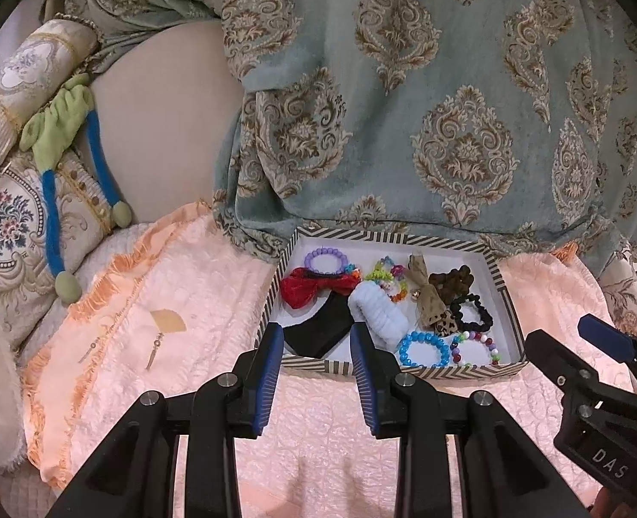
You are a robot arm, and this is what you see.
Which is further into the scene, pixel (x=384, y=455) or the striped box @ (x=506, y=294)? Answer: striped box @ (x=506, y=294)
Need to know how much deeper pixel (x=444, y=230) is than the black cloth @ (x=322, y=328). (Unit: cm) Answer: 13.5
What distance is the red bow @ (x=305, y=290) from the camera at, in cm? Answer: 34.5
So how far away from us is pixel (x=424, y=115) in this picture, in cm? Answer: 38.3
